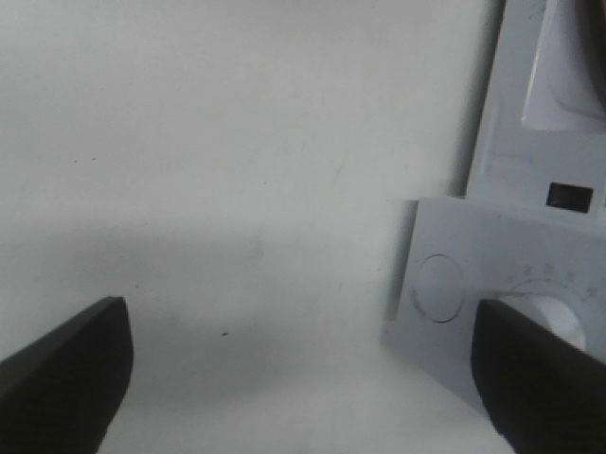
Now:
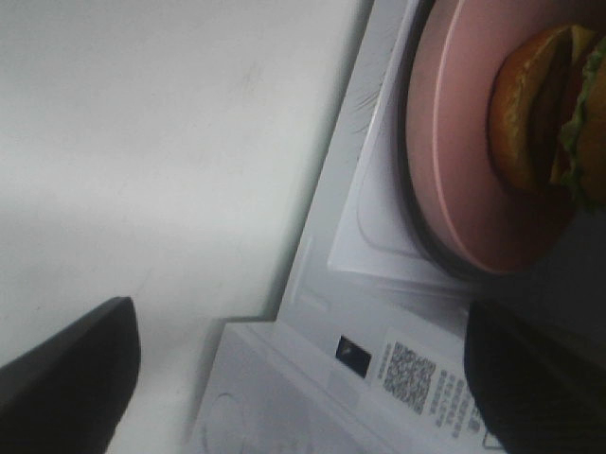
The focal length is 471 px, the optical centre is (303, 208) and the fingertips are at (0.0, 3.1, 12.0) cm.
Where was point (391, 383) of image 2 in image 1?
out of view
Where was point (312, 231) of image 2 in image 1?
[497, 99]
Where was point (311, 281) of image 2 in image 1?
[502, 146]
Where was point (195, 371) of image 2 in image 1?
[391, 250]
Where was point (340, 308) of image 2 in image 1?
[545, 159]
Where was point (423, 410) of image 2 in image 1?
out of view
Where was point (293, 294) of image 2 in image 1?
[482, 165]
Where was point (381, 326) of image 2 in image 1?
[602, 159]
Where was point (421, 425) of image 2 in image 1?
out of view
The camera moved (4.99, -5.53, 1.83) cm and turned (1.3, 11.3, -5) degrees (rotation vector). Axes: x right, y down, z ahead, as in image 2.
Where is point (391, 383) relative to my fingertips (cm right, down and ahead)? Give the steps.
In image 1: out of view, so can't triangulate
Depth by eye ≈ 18.4 cm
Right of the camera = (x − centre x) × depth / focal length = (391 − 303) × 18.4 / 471 = 3.4 cm
Down from the camera = (y − centre y) × depth / focal length = (383 − 208) × 18.4 / 471 = 6.8 cm
From the fingertips = (right, down, depth) − fingertips = (3.4, 6.8, 18.4) − (0.0, 3.1, 12.0) = (3.4, 3.7, 6.4) cm
Would the fingertips close on that exact spot? no
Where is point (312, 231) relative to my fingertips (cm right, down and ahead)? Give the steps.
In image 1: (497, 99)
Lens distortion: small
Without the rotation = (497, 99) rotated by (-1.3, -11.3, 5) degrees = (402, 129)
Parallax in y = 129 − 231 = -102 px
Pixels from centre = 129 − 208 = -79 px
Depth = (focal length × move down − pixels from centre × move ahead) / parallax = (471 × (-5.53) − (-79) × 1.83) / (-102) = (-2604.63 − (-144.57)) / (-102) = -2460.06 / (-102) = 24.1 cm
Right of the camera = (x − centre x) × depth / focal length = (312 − 303) × 24.1 / 471 = 0.5 cm
Down from the camera = (y − centre y) × depth / focal length = (231 − 208) × 24.1 / 471 = 1.2 cm
From the fingertips = (right, down, depth) − fingertips = (0.5, 1.2, 24.1) − (0.0, 3.1, 12.0) = (0.5, -1.9, 12.1) cm
Would the fingertips close on that exact spot? no
